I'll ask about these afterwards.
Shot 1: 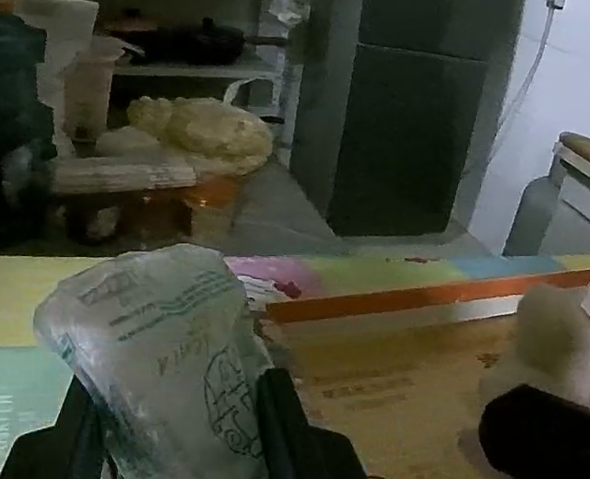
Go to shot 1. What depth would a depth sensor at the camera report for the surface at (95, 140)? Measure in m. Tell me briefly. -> 1.28 meters or so.
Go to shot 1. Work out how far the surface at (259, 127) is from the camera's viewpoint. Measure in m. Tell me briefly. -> Close to 1.23 meters.
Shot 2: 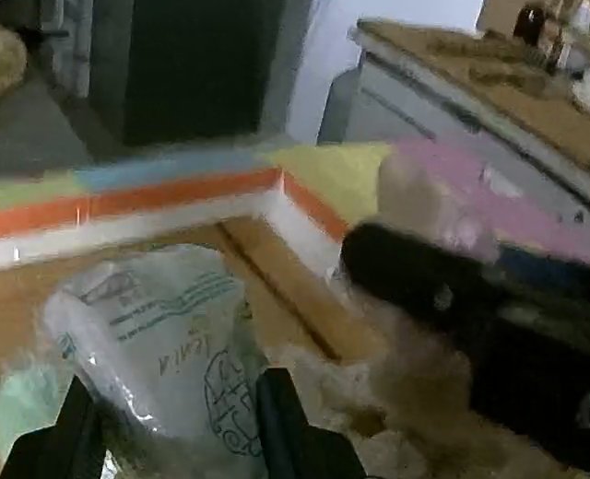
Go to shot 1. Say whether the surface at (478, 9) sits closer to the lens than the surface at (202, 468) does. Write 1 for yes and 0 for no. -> 0
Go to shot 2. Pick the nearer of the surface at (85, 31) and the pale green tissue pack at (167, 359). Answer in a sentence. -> The pale green tissue pack at (167, 359) is closest.
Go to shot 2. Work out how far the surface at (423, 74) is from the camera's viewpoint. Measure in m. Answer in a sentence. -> The surface at (423, 74) sits about 1.00 meters away.
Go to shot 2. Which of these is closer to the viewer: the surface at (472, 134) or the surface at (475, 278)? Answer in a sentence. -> It's the surface at (475, 278).
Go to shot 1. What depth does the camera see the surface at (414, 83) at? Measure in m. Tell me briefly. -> Looks like 1.93 meters.
